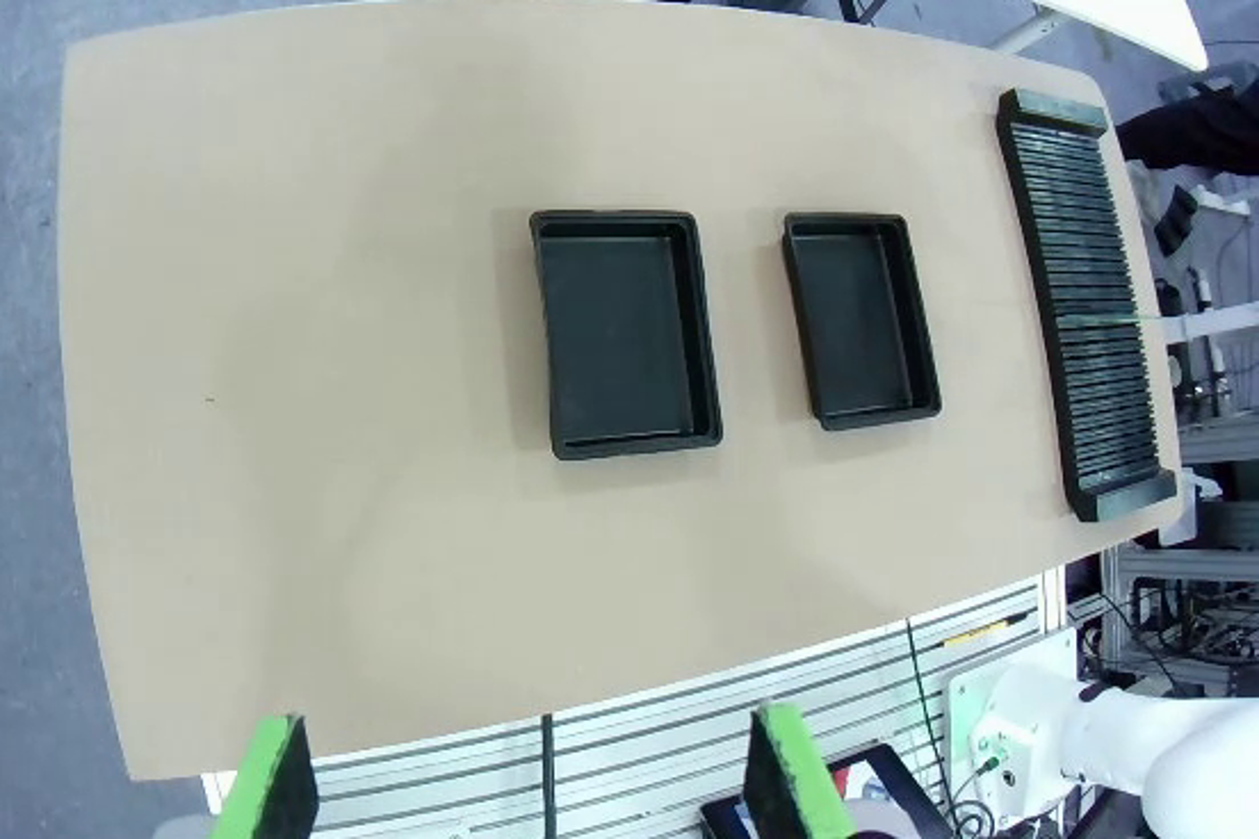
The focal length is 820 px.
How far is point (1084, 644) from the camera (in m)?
1.84
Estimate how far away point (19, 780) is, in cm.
127.8
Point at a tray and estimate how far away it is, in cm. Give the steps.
Pixel: (632, 379)
Endpoints: (548, 337), (706, 321)
Apparent size = sqrt((706 - 548)^2 + (337 - 321)^2) = 159 px
Real size ≈ 12.8 cm
Depth = focal length * real size / apparent size = 820 * 12.8 / 159 = 66.0 cm
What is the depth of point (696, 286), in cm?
63.6
